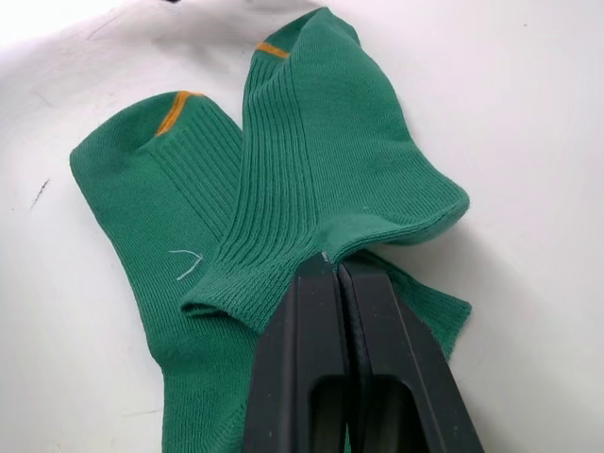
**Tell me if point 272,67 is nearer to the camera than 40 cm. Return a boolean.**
True

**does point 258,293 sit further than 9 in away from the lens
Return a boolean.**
False

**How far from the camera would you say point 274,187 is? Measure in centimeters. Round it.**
14 cm.

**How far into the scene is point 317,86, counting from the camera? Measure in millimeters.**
163 mm.

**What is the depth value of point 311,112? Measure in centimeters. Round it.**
16 cm.

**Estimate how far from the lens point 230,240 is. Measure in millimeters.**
134 mm.

